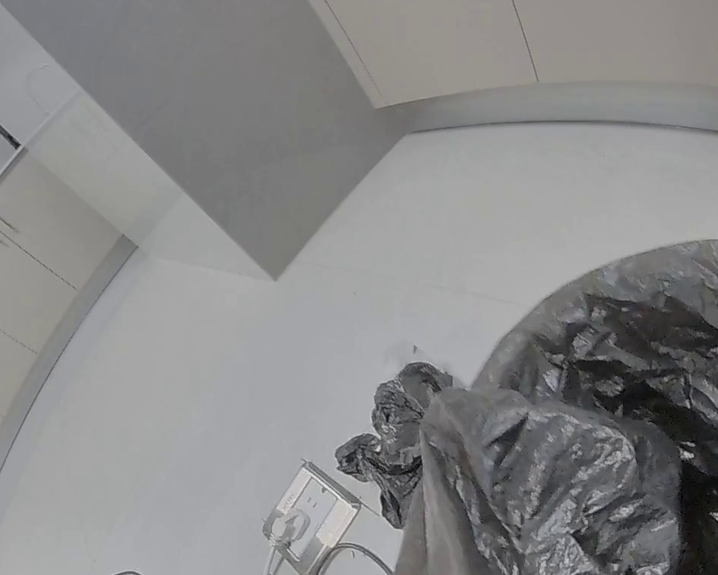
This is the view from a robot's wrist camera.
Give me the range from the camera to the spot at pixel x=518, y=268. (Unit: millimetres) The spot at pixel x=518, y=268 is at a depth of 529 millimetres.
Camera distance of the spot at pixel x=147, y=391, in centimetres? Seen from the camera, the spot at pixel x=147, y=391 lies at a depth of 92.9 centimetres.
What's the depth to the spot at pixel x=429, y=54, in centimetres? Along the camera's viewing axis, the spot at pixel x=429, y=54 is 74.9 centimetres out.
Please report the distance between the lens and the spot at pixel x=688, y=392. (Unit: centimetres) The camera sees the spot at pixel x=688, y=392 at a depth of 13.3 centimetres.
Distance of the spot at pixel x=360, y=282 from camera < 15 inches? no
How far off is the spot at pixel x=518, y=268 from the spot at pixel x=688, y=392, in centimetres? In the real scene, the spot at pixel x=688, y=392 and the spot at pixel x=518, y=268 are separated by 41.0 centimetres, point to point.
